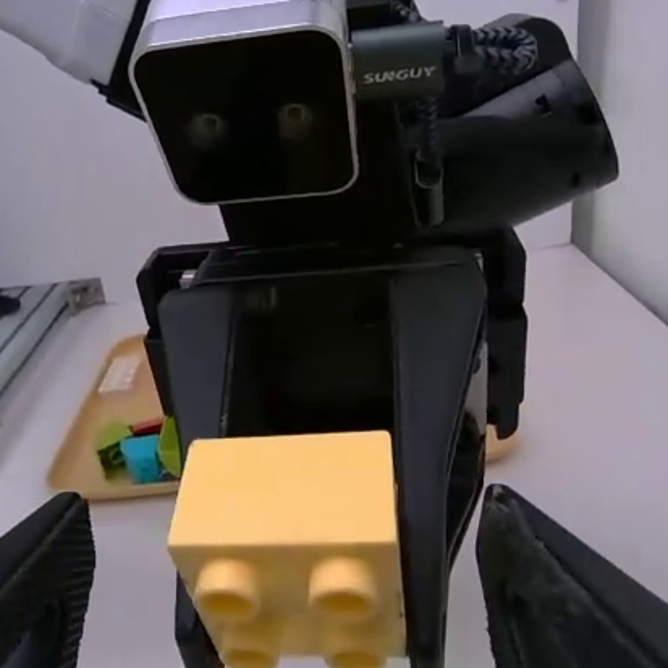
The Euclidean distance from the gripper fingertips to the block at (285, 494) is 0.3 in.
